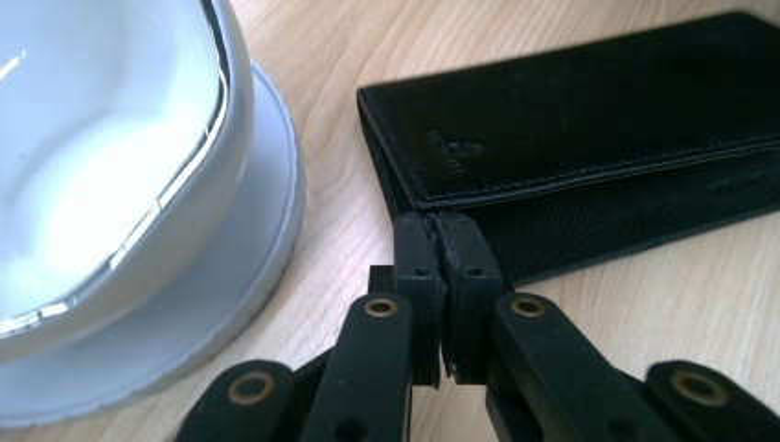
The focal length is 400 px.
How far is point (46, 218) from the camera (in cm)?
14.5
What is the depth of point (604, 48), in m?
0.17
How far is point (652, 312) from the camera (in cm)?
15.1
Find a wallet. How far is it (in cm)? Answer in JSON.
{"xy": [596, 144], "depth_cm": 11.7}
